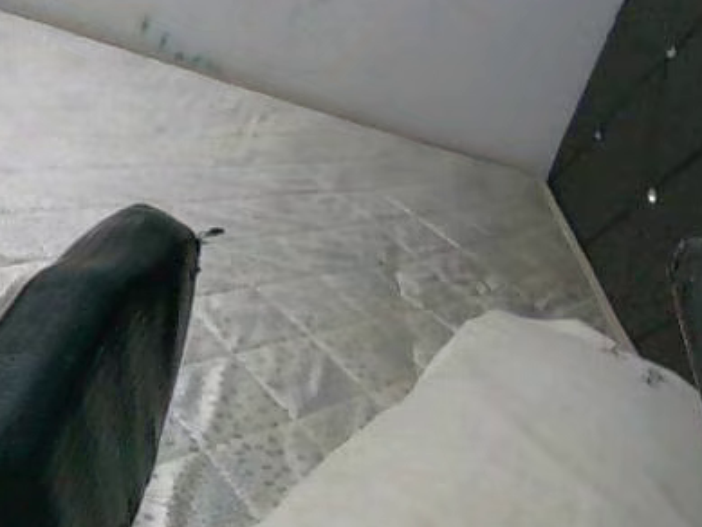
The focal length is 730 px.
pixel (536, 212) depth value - 1298 mm
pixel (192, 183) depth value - 1011 mm
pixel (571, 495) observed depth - 458 mm
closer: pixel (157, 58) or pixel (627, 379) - pixel (627, 379)
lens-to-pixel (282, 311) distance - 818 mm
